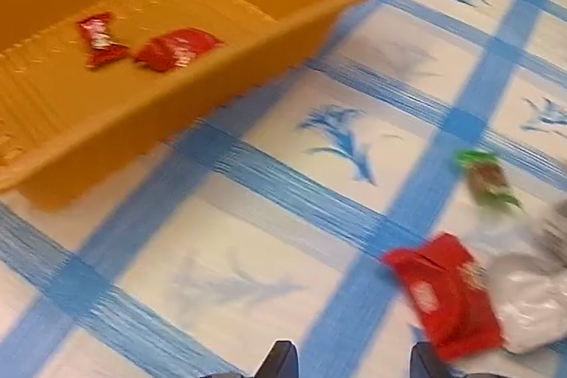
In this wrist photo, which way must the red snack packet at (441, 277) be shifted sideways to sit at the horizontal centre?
left

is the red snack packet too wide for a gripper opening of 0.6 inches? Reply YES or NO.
YES

